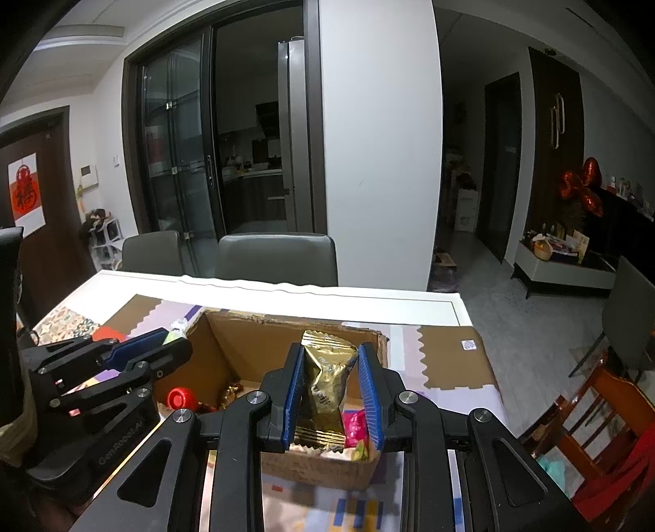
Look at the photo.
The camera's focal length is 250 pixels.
Q1. Is the camera more than 10 feet away from the spot at pixel [533, 318]? Yes or no?
A1. No

Q2. I need the actual distance from the spot at pixel [533, 318] to the spot at pixel [326, 425], not the on-screen one. Give it in feet. Just the number.
A2. 7.0

Q3. For this image, is the spot at pixel [275, 82] less than 7 feet away from the camera? Yes or no?
A3. No

